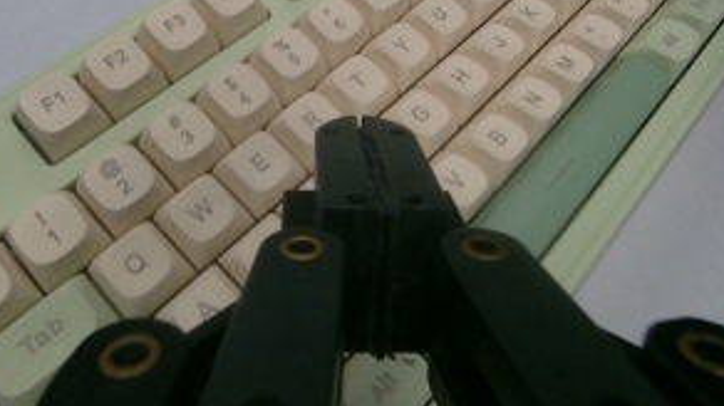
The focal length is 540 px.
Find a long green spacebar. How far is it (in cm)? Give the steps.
Position in the image: (534, 204)
Opposite edges: (552, 132), (603, 175)
Apparent size = sqrt((603 - 552)^2 + (175 - 132)^2) = 67 px
Actual size: about 1.7 cm
Depth = focal length * actual size / apparent size = 540 * 1.7 / 67 = 13.7 cm
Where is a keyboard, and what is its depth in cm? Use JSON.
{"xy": [512, 1], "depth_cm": 18.0}
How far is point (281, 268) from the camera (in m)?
0.066
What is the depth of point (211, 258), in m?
0.128
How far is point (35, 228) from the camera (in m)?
0.121
